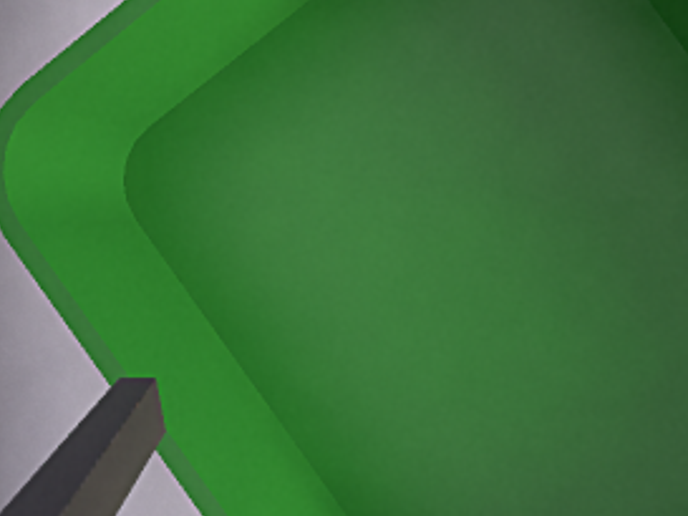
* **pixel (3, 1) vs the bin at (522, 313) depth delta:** 4 cm
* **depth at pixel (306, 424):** 28 cm
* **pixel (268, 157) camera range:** 28 cm
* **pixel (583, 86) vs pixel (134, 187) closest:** pixel (583, 86)
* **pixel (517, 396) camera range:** 26 cm
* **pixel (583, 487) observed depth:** 26 cm
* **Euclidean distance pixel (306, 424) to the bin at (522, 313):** 9 cm
